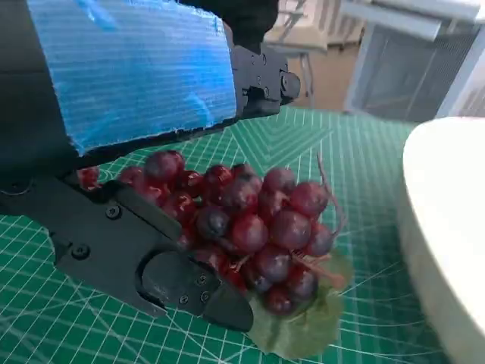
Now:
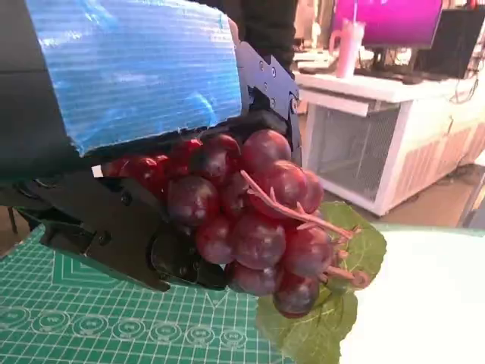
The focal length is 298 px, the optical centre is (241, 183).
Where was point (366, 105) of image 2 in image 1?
[437, 24]
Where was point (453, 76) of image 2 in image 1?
out of view
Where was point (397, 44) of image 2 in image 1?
out of view
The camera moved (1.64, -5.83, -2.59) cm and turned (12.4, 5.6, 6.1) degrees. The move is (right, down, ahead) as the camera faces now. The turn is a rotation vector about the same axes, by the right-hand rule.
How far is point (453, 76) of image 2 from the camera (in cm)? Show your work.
In image 1: out of view, so can't triangulate
Depth by eye ≈ 163.1 cm
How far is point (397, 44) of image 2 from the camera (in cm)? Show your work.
In image 1: out of view, so can't triangulate
Depth by eye ≈ 156.2 cm
